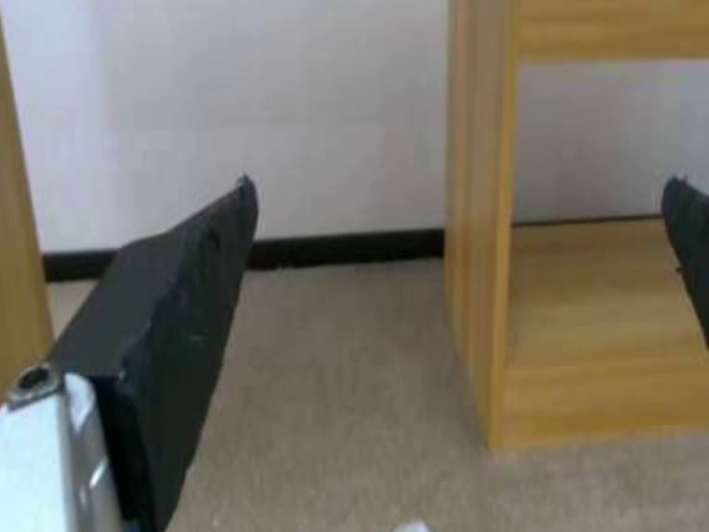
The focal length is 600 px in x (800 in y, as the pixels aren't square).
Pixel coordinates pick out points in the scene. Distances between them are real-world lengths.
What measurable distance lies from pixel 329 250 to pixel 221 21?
373 millimetres

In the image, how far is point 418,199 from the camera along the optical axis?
3.812 ft

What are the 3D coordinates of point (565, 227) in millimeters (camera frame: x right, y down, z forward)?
(388, -52, 1054)

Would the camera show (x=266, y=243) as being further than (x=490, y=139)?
Yes

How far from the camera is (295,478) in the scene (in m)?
0.76

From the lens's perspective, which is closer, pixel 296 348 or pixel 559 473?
pixel 559 473

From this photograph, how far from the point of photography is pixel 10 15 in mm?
1058

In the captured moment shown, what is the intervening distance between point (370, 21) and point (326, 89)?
0.12m

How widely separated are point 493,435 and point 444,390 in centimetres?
13.0

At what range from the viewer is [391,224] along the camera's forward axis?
1.18 metres

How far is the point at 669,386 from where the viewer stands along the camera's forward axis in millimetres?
741

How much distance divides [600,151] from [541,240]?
245mm

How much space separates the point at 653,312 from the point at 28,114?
1075 mm

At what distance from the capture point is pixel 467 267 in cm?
84.5

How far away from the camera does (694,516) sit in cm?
65.6

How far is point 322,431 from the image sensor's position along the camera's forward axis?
2.697 ft

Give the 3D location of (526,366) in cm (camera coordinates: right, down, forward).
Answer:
(21.8, 9.5, 73.9)

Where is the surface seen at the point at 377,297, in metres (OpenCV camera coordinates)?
(0.046, 0.043, 1.088)

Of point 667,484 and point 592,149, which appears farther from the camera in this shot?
point 592,149

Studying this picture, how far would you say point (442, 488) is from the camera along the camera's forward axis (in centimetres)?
72.6

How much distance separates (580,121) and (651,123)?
149 mm
